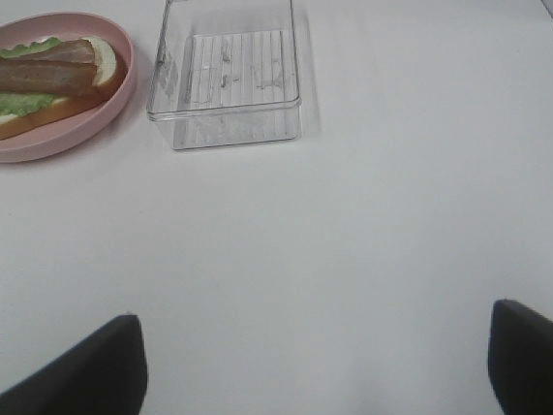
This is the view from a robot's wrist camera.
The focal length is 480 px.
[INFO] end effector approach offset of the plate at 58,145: 13.2 inches
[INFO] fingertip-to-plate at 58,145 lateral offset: Left by 8.6 inches
